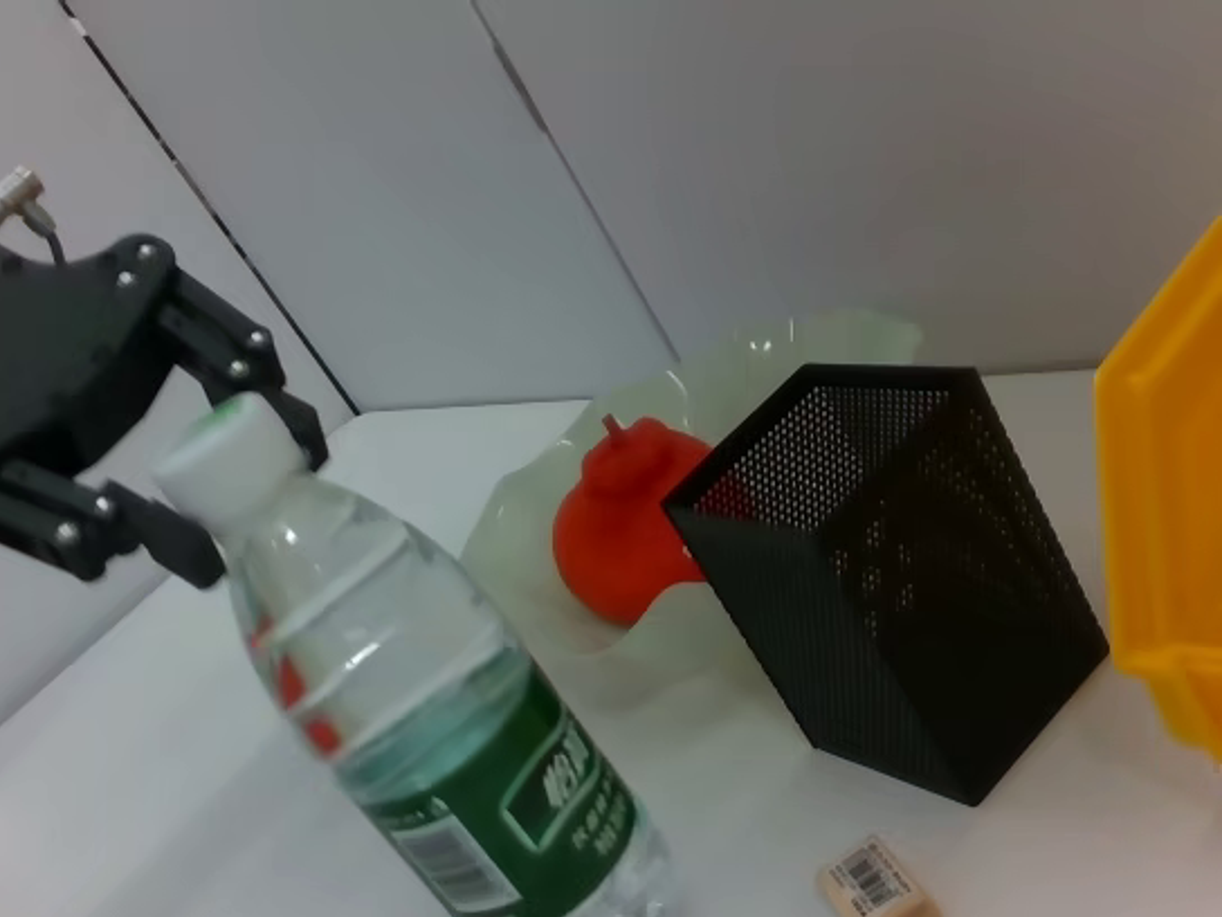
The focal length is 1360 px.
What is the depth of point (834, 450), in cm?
44.7
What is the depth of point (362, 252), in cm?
90.2
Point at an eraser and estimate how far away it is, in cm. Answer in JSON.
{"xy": [879, 895], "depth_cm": 38.3}
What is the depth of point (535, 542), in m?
0.615
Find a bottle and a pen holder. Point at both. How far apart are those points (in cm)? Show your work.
Bottle: pixel (459, 776), depth ≈ 34.9 cm
Pen holder: pixel (897, 574), depth ≈ 37.7 cm
Offset across the image ≈ 13.0 cm
Depth offset = 37.7 - 34.9 = 2.8 cm
Straight-line distance = √(offset across the image² + depth offset²) = √(13.0² + 2.8²) = 13.3 cm
